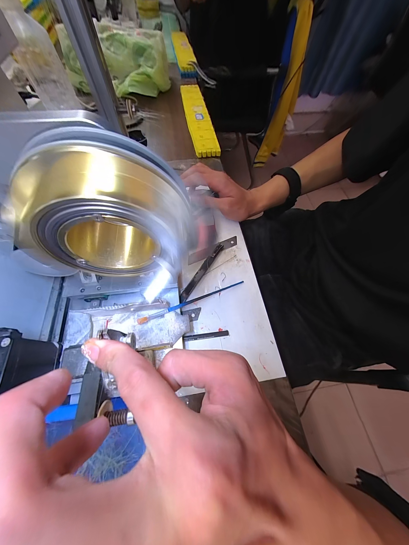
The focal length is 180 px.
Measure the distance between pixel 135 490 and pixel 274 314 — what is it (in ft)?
1.147

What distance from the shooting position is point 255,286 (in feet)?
0.946

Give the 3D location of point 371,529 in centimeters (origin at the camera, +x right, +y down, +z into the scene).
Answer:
(8.0, 12.3, 8.8)

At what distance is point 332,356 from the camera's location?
0.353 m

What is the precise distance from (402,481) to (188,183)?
4.105 feet

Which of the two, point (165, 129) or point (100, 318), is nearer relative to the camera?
point (100, 318)

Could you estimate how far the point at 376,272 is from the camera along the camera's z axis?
0.257 meters

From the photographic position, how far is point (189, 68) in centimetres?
55.3

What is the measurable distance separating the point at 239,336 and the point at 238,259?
12.6 centimetres

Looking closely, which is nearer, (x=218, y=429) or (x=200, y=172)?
(x=218, y=429)

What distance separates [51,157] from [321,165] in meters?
0.388

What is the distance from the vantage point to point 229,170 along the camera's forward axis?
1.418 m

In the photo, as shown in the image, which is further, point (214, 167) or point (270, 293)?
point (214, 167)

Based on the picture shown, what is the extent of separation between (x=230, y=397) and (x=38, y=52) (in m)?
0.536

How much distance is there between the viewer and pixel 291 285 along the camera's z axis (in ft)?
1.264

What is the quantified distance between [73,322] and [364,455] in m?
1.155

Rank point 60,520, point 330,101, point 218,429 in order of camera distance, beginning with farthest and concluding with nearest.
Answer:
1. point 330,101
2. point 218,429
3. point 60,520

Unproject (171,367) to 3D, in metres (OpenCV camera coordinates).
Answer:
(-0.017, 0.051, 0.098)

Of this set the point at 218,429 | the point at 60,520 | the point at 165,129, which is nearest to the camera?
the point at 60,520

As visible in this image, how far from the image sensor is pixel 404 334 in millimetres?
226

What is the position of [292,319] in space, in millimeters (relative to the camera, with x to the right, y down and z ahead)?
(177, 94, 368)

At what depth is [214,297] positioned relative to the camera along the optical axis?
0.277 meters

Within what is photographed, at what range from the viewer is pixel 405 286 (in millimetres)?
227
